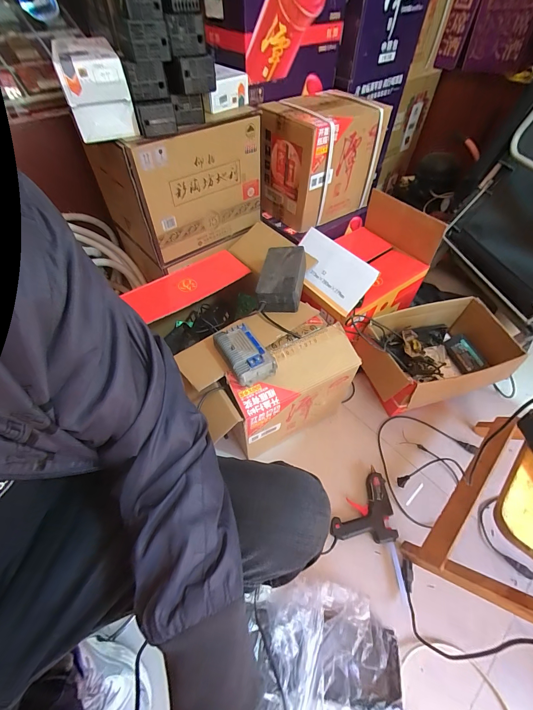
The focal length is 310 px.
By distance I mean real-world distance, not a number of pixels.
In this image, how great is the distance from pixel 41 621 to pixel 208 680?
190 mm

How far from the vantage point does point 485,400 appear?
100.8 cm

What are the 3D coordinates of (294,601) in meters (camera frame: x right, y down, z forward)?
(0.055, 0.491, 0.615)

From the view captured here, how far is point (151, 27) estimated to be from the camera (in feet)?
1.825

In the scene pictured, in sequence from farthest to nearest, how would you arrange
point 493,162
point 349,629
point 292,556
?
1. point 493,162
2. point 349,629
3. point 292,556

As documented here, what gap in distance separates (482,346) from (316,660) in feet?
3.144

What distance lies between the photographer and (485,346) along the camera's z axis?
1001mm

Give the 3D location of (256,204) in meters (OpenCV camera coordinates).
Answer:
(-0.031, -0.473, 0.971)

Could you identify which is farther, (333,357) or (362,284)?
(362,284)

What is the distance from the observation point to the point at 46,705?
440 millimetres

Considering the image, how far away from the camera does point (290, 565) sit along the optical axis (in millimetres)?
326

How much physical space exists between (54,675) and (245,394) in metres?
0.529

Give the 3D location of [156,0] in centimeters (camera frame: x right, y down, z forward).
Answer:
(-18.8, -60.6, 52.7)

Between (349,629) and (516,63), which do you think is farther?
(516,63)

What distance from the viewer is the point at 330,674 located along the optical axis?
0.564m

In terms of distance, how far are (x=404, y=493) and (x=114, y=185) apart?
1.109 meters

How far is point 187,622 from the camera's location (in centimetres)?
25.4

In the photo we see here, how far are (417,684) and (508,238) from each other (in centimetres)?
118.0

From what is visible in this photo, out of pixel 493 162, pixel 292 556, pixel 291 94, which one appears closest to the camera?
pixel 292 556

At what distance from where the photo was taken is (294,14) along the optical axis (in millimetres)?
747

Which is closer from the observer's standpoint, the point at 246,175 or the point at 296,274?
the point at 296,274

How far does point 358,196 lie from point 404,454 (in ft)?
2.732

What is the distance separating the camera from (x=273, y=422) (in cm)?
74.5
